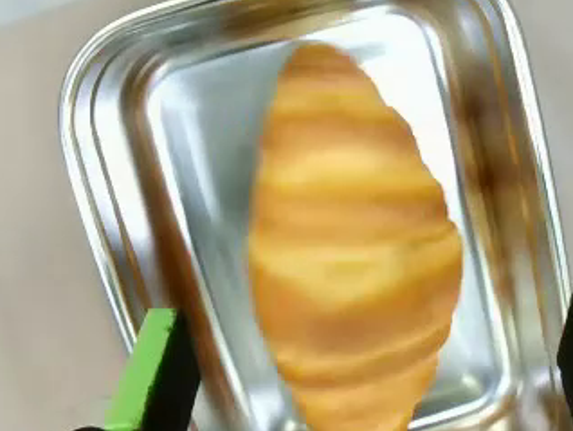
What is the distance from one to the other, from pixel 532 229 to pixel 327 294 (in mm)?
63

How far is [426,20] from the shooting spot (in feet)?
0.657

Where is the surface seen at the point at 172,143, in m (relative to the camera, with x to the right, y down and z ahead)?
(-0.039, -0.024, 0.218)

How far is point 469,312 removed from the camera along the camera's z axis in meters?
0.234

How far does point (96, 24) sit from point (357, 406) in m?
0.154

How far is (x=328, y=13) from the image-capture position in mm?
201

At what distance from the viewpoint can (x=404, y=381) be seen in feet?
0.626

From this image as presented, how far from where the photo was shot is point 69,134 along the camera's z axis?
0.535 ft

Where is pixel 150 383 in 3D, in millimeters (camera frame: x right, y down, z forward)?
(-26, 32, 121)

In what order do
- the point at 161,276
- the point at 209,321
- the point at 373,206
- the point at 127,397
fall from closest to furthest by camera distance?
the point at 127,397 → the point at 373,206 → the point at 161,276 → the point at 209,321

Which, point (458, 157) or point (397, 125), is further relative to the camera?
point (458, 157)

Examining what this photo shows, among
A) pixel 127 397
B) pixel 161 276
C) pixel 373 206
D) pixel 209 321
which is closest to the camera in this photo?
pixel 127 397

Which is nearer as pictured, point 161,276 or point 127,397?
point 127,397

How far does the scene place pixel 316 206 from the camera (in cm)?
17.2

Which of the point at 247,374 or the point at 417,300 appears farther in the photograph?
the point at 247,374

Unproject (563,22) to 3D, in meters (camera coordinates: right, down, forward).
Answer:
(0.098, -0.067, 0.210)

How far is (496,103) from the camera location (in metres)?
0.183

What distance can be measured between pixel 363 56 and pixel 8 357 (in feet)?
0.602

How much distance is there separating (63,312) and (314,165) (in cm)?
12.9

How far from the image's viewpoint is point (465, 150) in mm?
214

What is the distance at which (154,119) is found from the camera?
0.213 meters

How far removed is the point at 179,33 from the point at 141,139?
41mm

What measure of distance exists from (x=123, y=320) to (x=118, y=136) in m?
0.055
